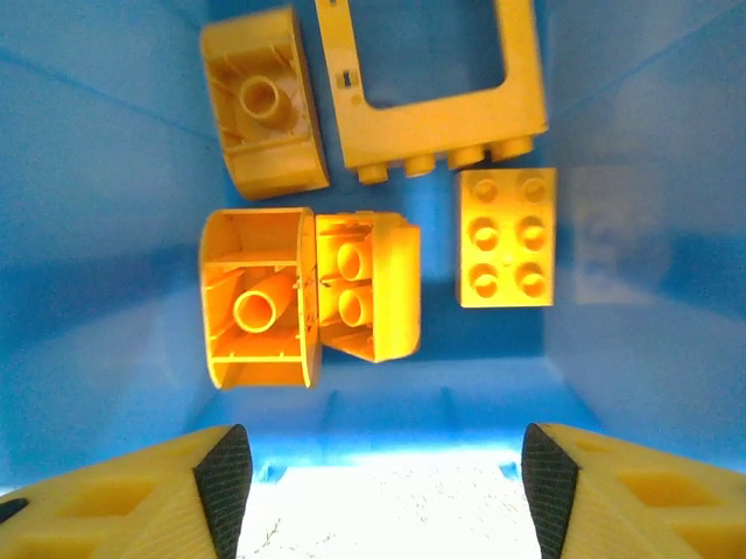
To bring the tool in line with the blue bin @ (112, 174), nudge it left.
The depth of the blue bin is 11.3 cm.
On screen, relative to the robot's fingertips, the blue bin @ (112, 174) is higher.
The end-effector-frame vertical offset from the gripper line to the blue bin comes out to 4.7 cm up.
